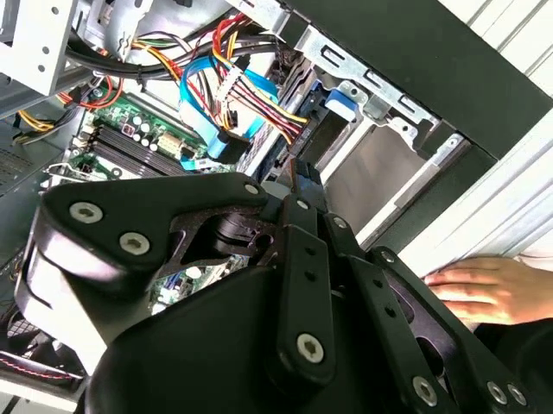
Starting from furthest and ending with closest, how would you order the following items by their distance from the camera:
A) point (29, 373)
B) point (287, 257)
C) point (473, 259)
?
point (473, 259) > point (29, 373) > point (287, 257)

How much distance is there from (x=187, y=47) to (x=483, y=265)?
0.410 m

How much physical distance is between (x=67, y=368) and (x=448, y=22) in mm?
412

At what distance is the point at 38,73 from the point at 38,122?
0.480 feet

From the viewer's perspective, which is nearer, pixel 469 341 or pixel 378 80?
pixel 469 341

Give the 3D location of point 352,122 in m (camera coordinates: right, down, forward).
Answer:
(0.044, -0.047, 0.195)

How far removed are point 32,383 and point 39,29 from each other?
315 mm

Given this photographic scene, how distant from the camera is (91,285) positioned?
0.226 ft

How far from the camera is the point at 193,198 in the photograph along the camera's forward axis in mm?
95

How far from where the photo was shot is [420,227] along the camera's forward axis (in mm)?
201

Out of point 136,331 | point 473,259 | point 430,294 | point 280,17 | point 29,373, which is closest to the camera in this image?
point 136,331

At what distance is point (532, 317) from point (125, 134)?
50.3cm

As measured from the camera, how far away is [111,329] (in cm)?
6.6

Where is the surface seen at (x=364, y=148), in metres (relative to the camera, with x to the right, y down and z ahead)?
(0.086, -0.055, 0.332)

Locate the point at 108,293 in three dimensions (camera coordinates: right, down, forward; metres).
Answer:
(-0.034, 0.018, 0.070)

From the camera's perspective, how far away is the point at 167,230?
79mm

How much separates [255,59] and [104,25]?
4.90 inches

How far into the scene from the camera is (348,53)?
0.158m

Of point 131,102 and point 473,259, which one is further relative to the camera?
point 473,259

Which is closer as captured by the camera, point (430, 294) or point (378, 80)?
point (430, 294)

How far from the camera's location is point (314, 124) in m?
0.182

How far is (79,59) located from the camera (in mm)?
230

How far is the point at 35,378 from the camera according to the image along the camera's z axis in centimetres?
31.8
